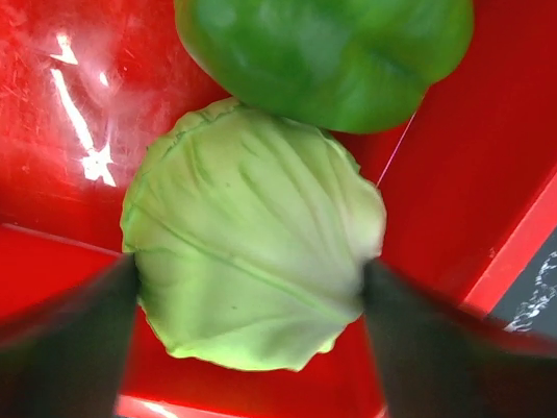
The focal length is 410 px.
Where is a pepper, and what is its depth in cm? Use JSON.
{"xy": [327, 42], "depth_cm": 10.5}
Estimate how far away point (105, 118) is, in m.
0.172
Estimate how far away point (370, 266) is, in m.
0.132
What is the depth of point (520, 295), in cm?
23.4
